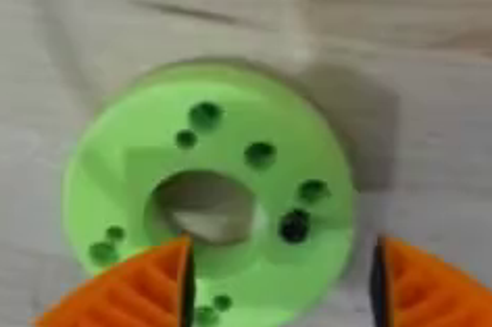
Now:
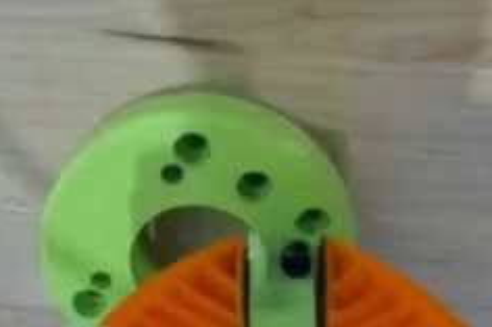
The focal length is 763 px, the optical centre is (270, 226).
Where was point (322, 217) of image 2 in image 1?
[322, 189]
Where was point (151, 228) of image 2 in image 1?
[163, 188]
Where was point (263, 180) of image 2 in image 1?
[270, 150]
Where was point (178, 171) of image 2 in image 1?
[191, 138]
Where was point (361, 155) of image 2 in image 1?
[368, 133]
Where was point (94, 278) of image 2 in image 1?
[109, 231]
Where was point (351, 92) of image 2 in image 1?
[361, 74]
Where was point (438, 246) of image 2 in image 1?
[437, 225]
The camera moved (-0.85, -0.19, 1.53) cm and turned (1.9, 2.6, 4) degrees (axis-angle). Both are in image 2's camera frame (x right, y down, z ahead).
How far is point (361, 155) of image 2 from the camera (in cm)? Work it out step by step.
In image 1: (368, 133)
Lens distortion: small
With the camera's turn undone = (368, 133) rotated by (-1.9, -2.6, -4) degrees = (327, 154)
Shift in x = 327 - 361 = -34 px
Pixels from centre = 327 - 270 = 57 px
Depth = (focal length · move right - pixels from centre · move ahead) / shift = (763 · (-0.85) - 57 · 1.53) / (-34) = (-648.55 - 87.21) / (-34) = -735.76 / (-34) = 21.6 cm
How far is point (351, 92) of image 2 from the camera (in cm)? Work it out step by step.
In image 1: (361, 74)
Lens distortion: small
With the camera's turn undone = (361, 74) rotated by (-1.9, -2.6, -4) degrees = (316, 96)
Shift in x = 316 - 351 = -35 px
Pixels from centre = 316 - 270 = 46 px
Depth = (focal length · move right - pixels from centre · move ahead) / shift = (763 · (-0.85) - 46 · 1.53) / (-35) = (-648.55 - 70.38) / (-35) = -718.93 / (-35) = 20.5 cm
